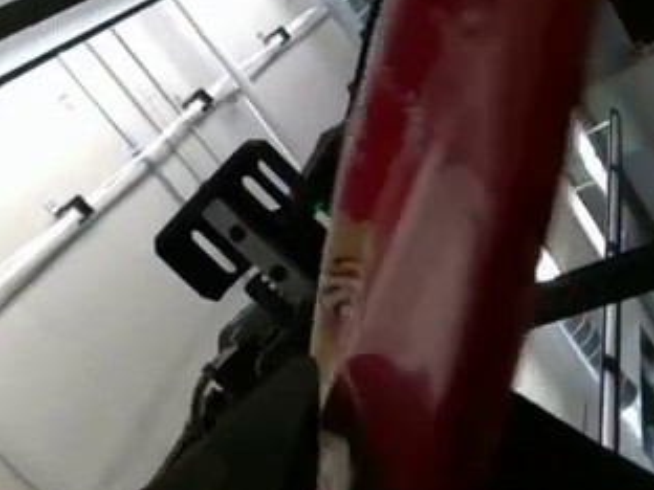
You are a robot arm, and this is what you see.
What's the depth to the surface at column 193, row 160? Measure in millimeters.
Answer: 3017mm
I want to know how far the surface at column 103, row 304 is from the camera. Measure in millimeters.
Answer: 2432mm
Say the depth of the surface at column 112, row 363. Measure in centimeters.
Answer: 238cm
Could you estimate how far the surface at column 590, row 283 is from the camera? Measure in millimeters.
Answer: 650mm
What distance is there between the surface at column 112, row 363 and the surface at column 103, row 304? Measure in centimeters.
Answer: 22cm
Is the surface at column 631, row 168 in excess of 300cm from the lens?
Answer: Yes
